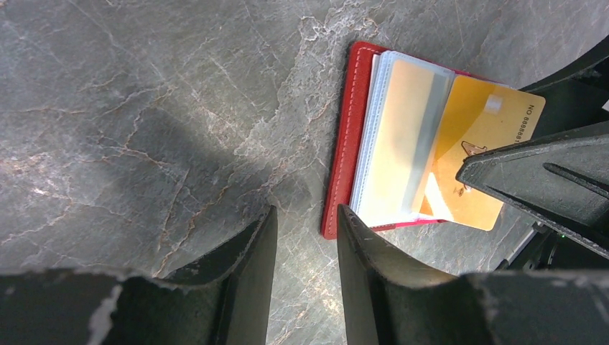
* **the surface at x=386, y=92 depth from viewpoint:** 16.1 centimeters
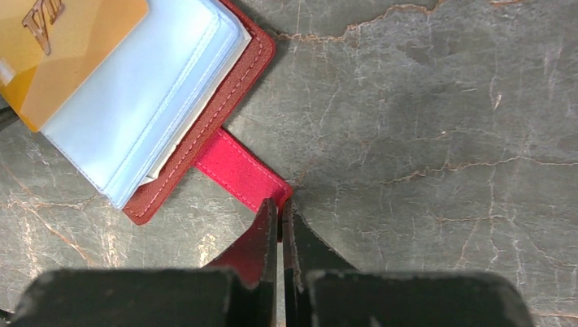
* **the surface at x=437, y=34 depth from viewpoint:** 11.6 centimeters
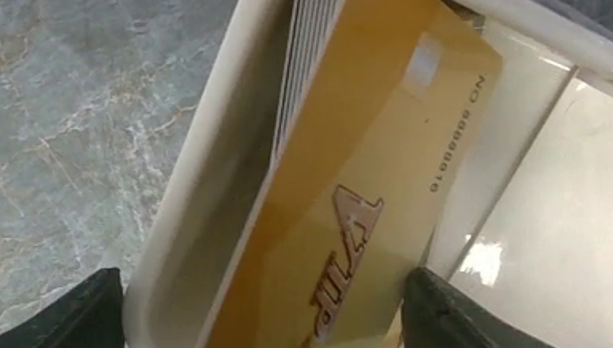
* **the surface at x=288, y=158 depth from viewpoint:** 10.6 centimeters
